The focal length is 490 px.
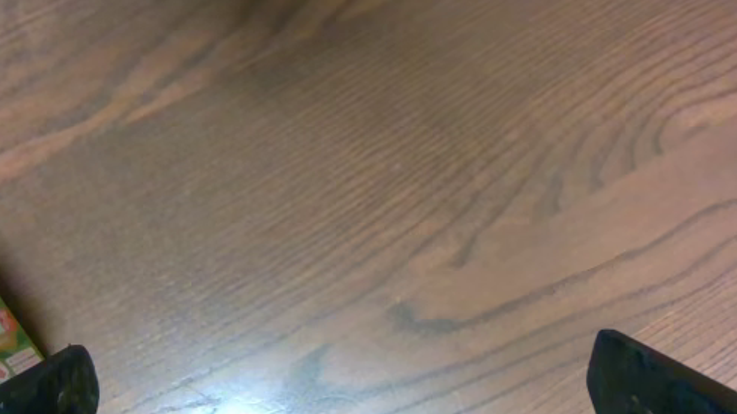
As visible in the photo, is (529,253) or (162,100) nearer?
(162,100)

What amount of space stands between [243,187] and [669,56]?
30.9 centimetres

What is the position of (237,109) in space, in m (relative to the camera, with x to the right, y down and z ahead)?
(-0.084, -0.062, 0.305)

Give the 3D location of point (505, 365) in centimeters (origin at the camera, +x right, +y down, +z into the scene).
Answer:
(8.9, 10.3, 32.7)

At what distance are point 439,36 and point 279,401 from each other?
258 millimetres

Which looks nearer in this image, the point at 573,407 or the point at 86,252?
the point at 86,252

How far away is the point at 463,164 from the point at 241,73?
15.6 centimetres

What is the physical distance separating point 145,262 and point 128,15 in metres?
0.156

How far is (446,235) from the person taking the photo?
1.063ft

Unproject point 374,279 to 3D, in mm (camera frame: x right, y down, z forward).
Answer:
(3, 46, 315)

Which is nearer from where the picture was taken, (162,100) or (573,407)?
(162,100)

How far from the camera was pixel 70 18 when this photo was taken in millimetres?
290

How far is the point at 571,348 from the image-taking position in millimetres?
335

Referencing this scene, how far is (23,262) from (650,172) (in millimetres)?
413

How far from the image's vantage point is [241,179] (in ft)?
0.996

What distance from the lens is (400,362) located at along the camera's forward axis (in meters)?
0.315

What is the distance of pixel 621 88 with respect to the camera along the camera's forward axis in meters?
0.349

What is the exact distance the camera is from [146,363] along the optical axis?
0.289 metres

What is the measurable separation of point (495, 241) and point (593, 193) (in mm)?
77

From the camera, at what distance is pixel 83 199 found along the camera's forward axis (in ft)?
0.942

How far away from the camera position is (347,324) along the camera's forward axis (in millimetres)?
311
